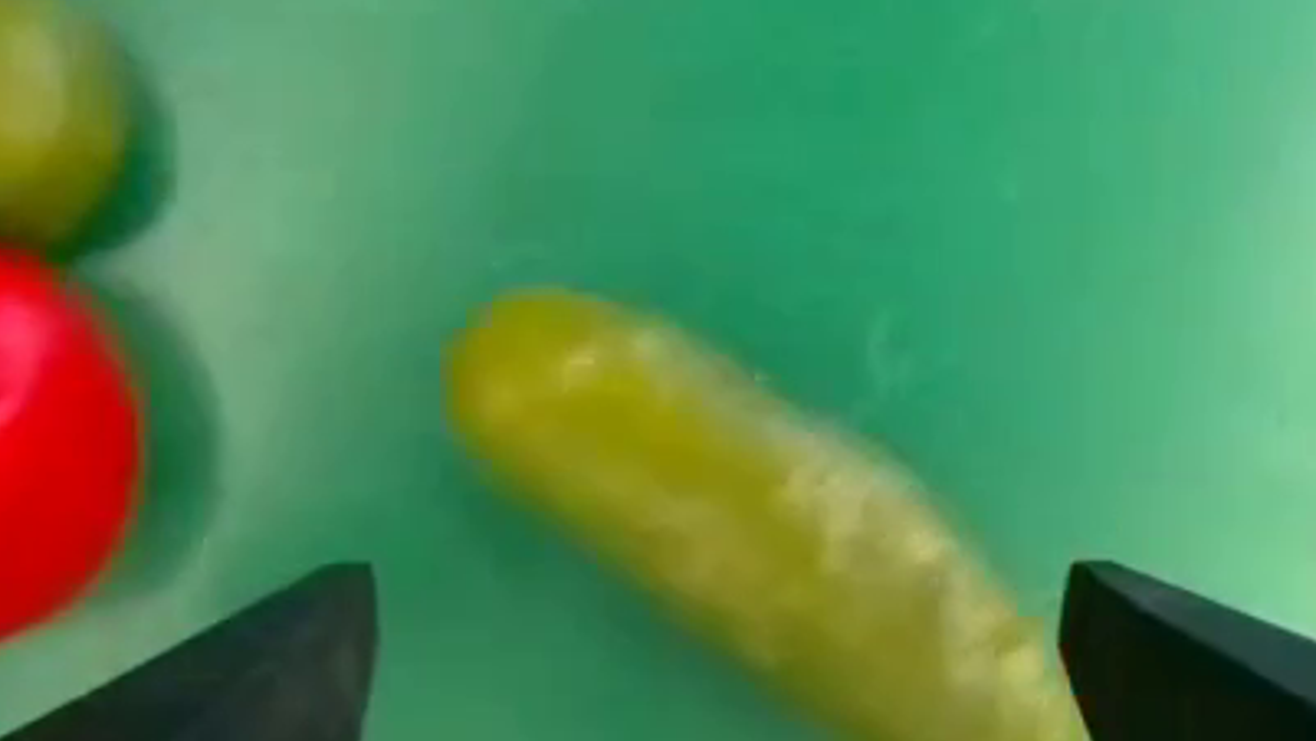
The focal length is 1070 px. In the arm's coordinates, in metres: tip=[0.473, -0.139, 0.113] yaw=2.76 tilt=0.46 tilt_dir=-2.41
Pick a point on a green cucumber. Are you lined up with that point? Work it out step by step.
Green cucumber: pixel (785, 565)
Spot straight below the gripper: (610, 577)
Error right in the image ~ 0.027 m
Error up in the image ~ 0.003 m
Image right, in the arm's axes = (cos(yaw), sin(yaw)) = (cos(2.76), sin(2.76)) = (-0.928, 0.372)
Image up, in the arm's axes = (-sin(yaw), cos(yaw)) = (-0.372, -0.928)
Move = error right * image right + error up * image up = 0.027 * (-0.928, 0.372) + 0.003 * (-0.372, -0.928) = (-0.026, 0.007) m
Target = tip + move = (0.473, -0.139) + (-0.026, 0.007) = (0.447, -0.132) m
Distance to move = sqrt((-0.026)**2 + 0.007**2) = 0.027 m
Lined up (within 0.02 m)? 0.027 >= 0.02, so no
